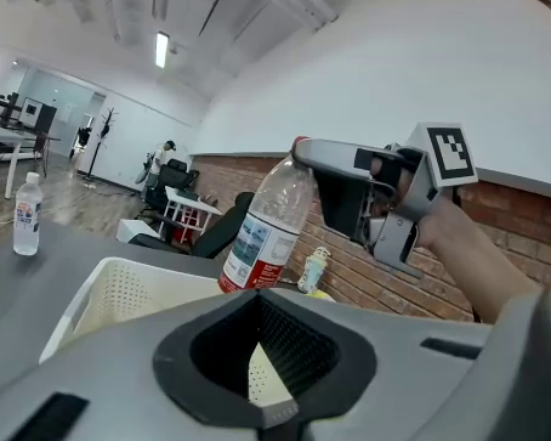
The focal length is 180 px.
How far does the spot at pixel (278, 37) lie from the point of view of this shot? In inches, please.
68 in or so.
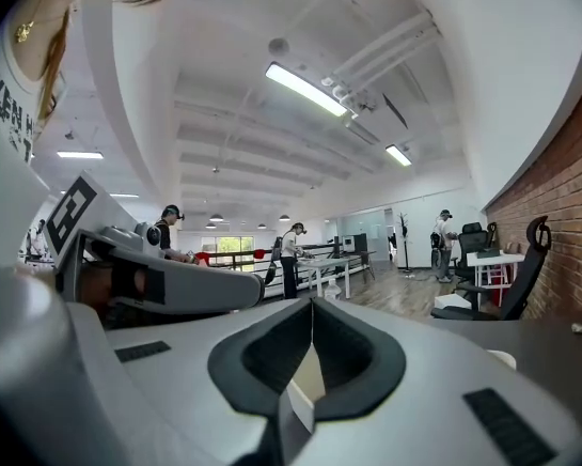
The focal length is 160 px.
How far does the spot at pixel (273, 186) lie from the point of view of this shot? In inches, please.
244 in or so.
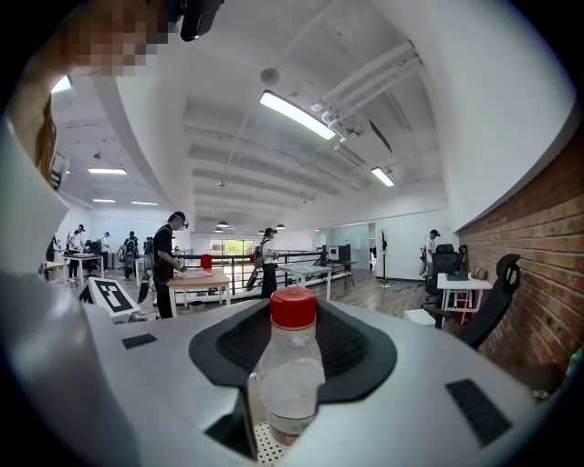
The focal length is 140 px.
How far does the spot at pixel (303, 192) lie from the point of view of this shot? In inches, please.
236 in or so.
